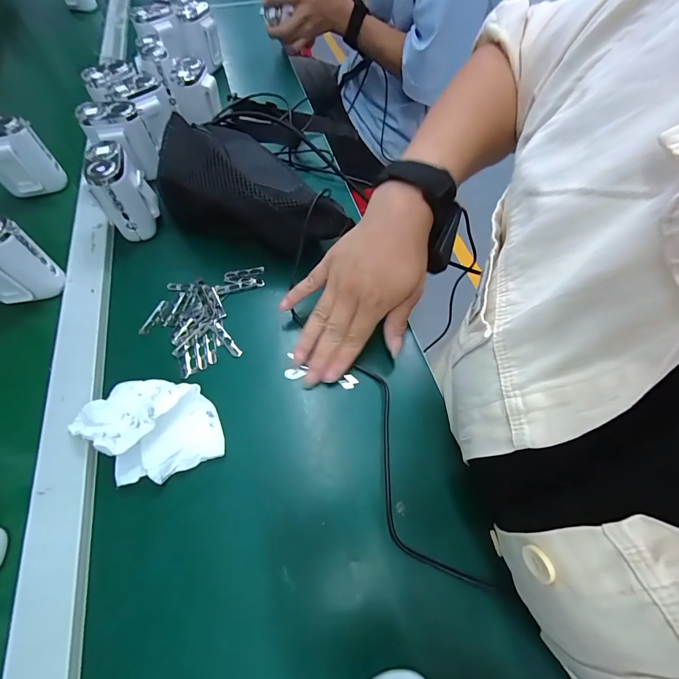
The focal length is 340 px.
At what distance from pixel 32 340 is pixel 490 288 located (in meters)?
0.462

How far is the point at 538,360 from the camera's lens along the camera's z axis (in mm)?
164

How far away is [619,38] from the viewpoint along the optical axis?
187 mm

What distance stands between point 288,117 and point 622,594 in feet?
1.829

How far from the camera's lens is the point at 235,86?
608 millimetres

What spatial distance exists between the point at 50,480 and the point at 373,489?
255 millimetres

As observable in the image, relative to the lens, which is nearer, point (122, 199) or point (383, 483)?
point (383, 483)

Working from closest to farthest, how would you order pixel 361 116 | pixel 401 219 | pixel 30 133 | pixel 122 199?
pixel 401 219, pixel 122 199, pixel 30 133, pixel 361 116

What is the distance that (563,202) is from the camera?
0.555ft

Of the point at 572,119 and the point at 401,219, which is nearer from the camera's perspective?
the point at 572,119

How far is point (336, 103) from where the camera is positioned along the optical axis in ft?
2.661

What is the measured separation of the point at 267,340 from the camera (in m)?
0.340

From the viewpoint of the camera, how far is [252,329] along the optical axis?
1.138 ft

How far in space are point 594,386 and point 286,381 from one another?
231 millimetres

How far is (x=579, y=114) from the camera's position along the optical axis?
18.1 centimetres

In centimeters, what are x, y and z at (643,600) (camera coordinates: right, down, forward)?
(11.2, 9.6, 12.6)

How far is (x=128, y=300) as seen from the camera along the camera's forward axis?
0.390 metres

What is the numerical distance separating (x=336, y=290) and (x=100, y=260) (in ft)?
0.924

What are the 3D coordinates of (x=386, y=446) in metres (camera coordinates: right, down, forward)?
(0.040, 0.092, 0.292)

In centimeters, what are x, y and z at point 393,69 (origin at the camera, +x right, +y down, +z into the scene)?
(11.1, -55.3, 70.0)

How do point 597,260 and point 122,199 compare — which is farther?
point 122,199

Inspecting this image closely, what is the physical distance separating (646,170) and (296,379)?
0.867 feet

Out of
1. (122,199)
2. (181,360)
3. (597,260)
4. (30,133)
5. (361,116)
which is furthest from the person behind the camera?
(361,116)
